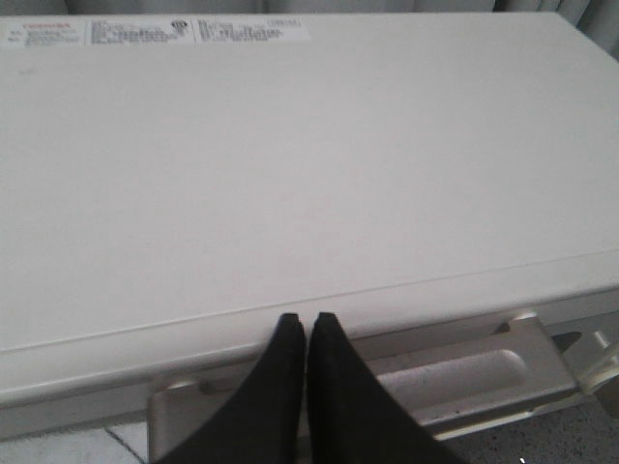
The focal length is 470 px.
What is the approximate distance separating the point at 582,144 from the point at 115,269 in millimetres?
217

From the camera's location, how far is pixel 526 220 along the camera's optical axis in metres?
0.190

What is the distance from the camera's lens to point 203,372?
139 millimetres

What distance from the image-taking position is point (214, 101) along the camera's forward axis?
222 millimetres

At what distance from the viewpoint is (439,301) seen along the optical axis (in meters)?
0.159

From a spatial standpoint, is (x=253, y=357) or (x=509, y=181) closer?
(x=253, y=357)

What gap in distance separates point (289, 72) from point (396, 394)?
0.556 ft

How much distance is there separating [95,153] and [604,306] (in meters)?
0.209

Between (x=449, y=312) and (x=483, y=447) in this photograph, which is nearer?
(x=449, y=312)

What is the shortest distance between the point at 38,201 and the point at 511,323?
0.170 metres

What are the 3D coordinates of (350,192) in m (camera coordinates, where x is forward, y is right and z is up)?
(0.190, 0.016, 0.007)

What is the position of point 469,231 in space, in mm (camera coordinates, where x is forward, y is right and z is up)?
(183, 61, -8)

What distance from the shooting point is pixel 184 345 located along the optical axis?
0.137 m

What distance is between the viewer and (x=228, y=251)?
163 millimetres

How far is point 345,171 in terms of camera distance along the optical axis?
0.653 ft

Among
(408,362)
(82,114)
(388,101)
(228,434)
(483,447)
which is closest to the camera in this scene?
(228,434)

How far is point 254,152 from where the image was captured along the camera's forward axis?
20.1cm

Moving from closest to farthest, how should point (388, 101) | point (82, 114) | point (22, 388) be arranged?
point (22, 388), point (82, 114), point (388, 101)

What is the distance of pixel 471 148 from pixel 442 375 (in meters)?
0.115

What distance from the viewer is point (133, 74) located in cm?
22.8

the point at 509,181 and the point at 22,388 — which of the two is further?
the point at 509,181

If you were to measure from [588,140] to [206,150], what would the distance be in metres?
0.185

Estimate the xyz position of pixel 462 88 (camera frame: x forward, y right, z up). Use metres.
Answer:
(0.258, 0.082, 0.066)
